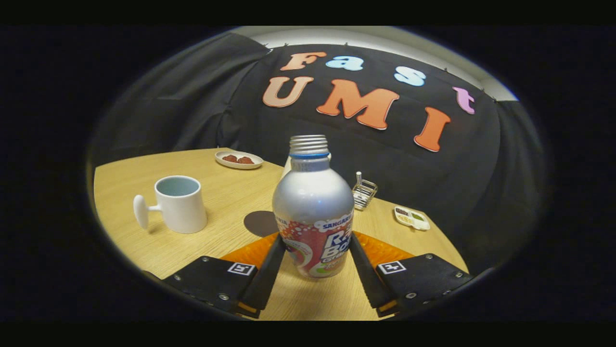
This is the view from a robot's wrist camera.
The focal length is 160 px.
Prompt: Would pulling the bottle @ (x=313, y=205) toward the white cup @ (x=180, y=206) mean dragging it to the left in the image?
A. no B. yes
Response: B

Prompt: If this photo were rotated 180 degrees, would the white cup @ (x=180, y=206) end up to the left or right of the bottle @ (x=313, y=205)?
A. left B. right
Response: B

